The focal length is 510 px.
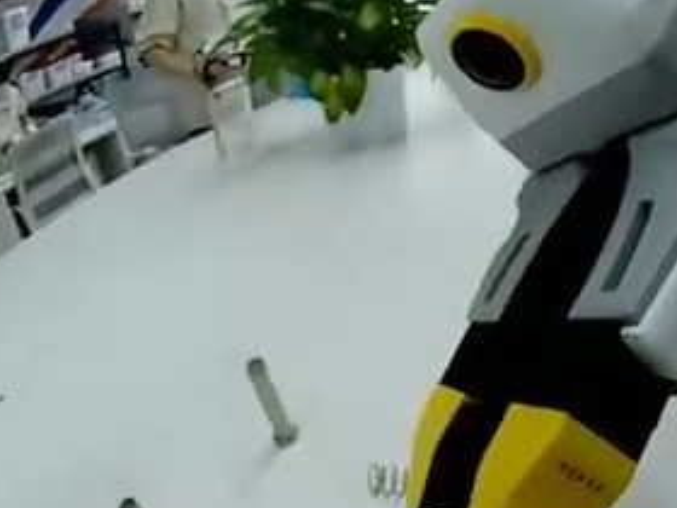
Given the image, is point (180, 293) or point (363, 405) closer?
point (363, 405)

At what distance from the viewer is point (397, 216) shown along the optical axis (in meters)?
0.553

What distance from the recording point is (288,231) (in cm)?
58.4

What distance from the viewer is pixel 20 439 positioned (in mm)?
367

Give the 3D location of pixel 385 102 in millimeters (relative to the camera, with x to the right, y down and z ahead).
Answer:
(67, -247, 807)

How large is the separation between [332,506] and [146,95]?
262.4cm

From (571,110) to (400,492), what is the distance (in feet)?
0.662

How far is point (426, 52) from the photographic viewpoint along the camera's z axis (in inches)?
5.88

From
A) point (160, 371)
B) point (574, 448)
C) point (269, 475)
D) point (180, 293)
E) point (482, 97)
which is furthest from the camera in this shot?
point (180, 293)

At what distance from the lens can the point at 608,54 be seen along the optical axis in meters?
0.106

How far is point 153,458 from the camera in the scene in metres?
0.308

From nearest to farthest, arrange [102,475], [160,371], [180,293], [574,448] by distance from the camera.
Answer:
[574,448], [102,475], [160,371], [180,293]

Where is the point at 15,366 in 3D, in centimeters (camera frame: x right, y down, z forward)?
(-37.1, 9.8, 48.5)

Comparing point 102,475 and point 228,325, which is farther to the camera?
point 228,325

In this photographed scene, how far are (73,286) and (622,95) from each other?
2.218 ft

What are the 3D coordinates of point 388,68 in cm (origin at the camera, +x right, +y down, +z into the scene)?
(6.5, -29.6, 77.7)

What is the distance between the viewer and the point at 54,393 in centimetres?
41.3

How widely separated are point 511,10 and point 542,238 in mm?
67

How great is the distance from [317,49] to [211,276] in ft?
1.294

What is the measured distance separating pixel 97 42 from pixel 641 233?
4314 mm

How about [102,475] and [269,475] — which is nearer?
[269,475]

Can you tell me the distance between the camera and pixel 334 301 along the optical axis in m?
0.426

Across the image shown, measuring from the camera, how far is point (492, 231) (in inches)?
18.91
